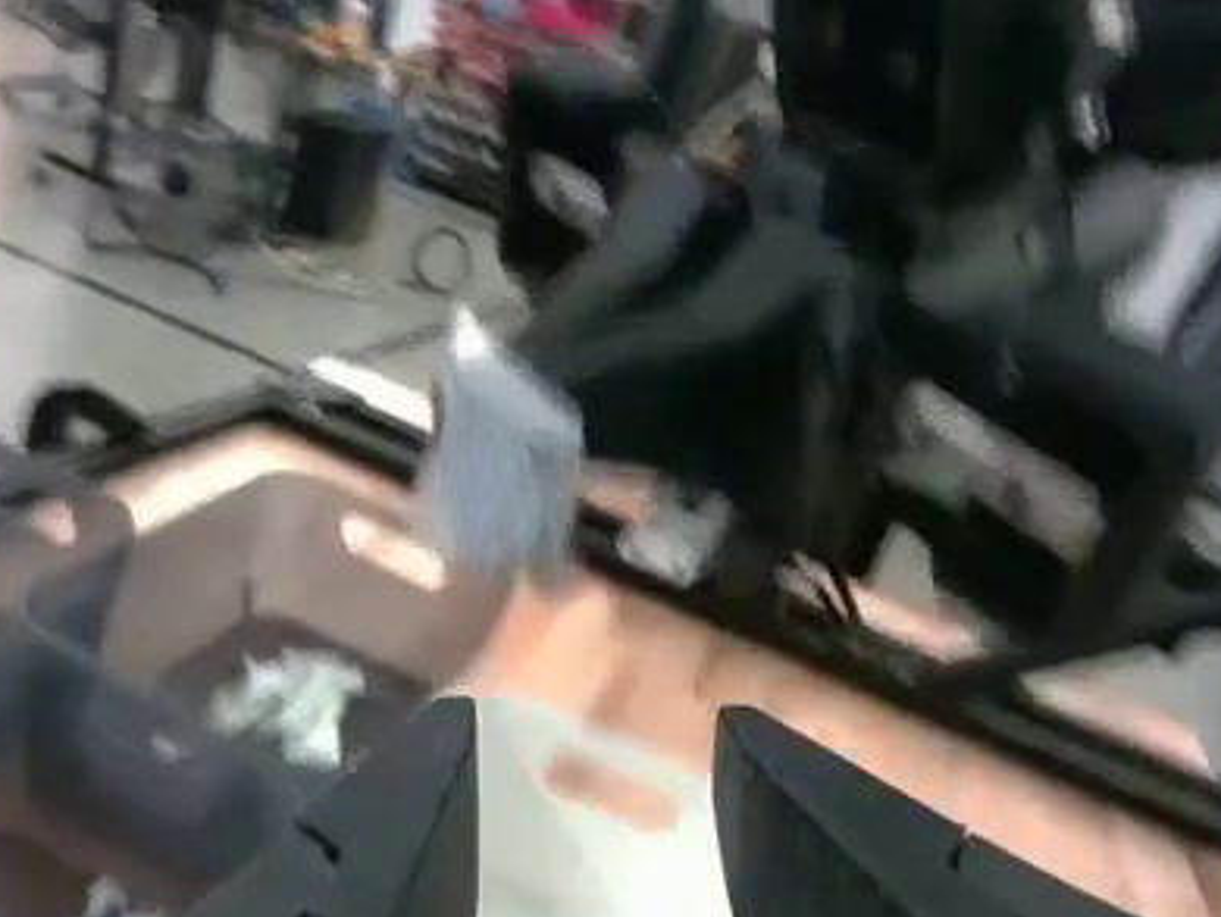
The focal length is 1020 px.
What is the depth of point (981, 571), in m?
0.21
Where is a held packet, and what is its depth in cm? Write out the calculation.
Pixel: (502, 461)
Endpoints: (482, 570), (522, 361)
Size in pixels = √((522 − 482)² + (570 − 361)²) = 213 px
Physical size ≈ 4.0 cm
Depth = focal length × physical size / size in pixels = 1020 × 4.0 / 213 = 19.2 cm
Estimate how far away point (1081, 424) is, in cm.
18.0
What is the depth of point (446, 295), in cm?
445.4
